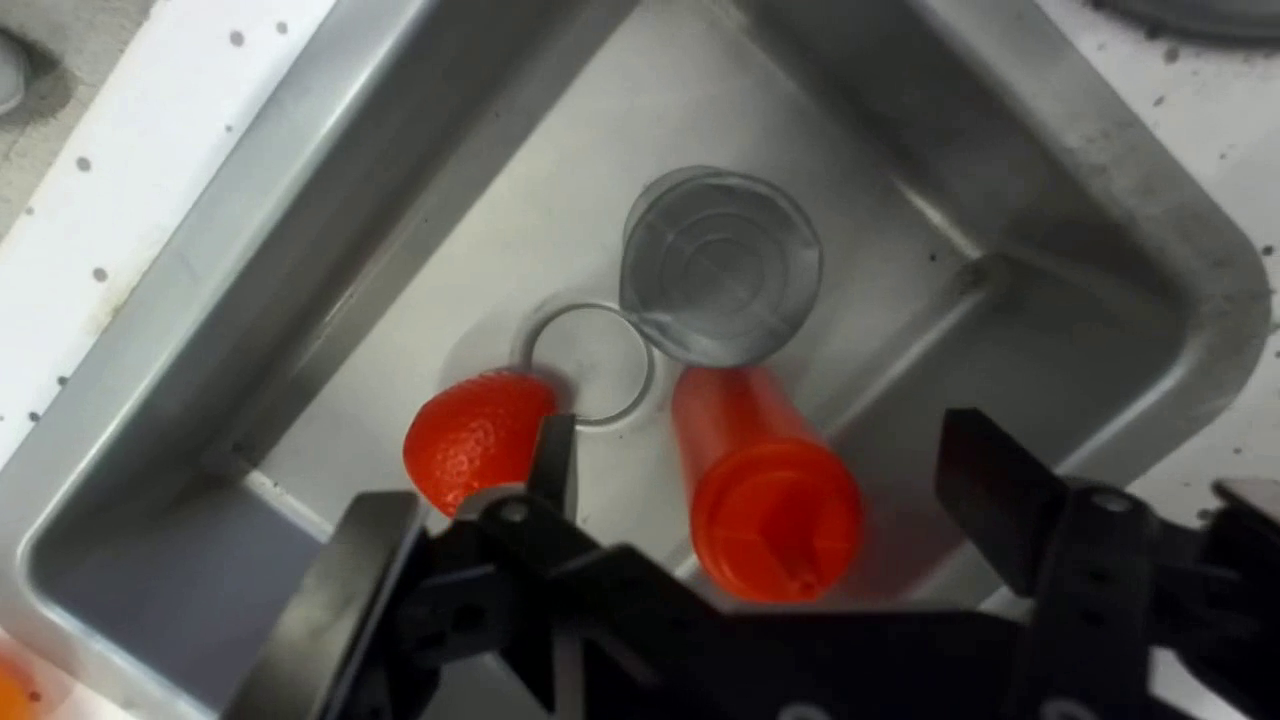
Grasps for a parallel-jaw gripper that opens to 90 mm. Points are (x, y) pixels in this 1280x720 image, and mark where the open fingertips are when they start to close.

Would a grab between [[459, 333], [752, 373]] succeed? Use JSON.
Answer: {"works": false, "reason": "slips"}

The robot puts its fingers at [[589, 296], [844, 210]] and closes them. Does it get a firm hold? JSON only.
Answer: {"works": true}

